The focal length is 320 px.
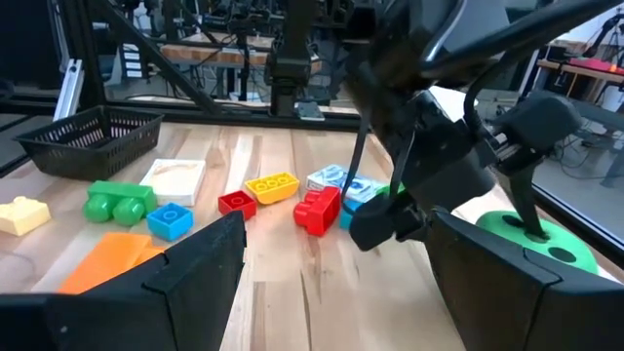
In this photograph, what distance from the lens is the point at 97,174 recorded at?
0.397 meters

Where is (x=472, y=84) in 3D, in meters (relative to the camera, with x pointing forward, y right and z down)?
(0.195, 0.101, -0.054)

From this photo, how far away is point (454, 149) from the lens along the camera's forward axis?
209mm

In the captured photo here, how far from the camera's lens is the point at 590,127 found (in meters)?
2.882

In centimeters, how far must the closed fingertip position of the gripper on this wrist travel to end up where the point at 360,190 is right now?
30.9

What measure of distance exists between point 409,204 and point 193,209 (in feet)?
0.817

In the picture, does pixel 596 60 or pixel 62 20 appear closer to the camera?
pixel 62 20

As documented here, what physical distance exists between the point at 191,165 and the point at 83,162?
12.7cm

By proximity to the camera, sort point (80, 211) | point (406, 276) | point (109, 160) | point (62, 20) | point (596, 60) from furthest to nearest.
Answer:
point (596, 60) > point (62, 20) > point (109, 160) > point (80, 211) > point (406, 276)

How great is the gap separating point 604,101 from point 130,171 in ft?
12.802

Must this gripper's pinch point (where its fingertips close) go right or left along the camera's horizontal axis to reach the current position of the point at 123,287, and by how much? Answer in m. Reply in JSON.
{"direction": "left", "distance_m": 0.045}

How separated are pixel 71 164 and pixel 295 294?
329 mm

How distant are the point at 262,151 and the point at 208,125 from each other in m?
0.160

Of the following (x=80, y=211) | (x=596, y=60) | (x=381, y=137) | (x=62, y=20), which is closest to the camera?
(x=381, y=137)

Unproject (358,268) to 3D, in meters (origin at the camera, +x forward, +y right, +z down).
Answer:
(0.315, 0.048, 0.096)

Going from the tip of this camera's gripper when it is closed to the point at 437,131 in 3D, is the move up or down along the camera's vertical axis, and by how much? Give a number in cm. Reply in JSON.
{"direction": "up", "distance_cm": 4.8}

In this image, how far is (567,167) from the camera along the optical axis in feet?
9.025

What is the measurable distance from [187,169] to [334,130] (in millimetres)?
335

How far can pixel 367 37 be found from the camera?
0.242 meters

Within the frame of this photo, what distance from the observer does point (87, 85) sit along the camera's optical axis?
1.842ft

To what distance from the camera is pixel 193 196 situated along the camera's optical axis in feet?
1.232

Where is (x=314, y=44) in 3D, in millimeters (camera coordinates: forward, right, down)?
(565, 8, -228)

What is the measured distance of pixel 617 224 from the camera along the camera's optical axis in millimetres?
1967

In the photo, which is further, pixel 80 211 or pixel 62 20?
pixel 62 20

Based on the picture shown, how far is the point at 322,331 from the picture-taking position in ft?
0.817

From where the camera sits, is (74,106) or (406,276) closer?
(406,276)

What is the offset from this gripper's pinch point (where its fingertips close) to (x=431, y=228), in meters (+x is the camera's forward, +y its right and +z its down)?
(-0.011, 0.027, -0.001)
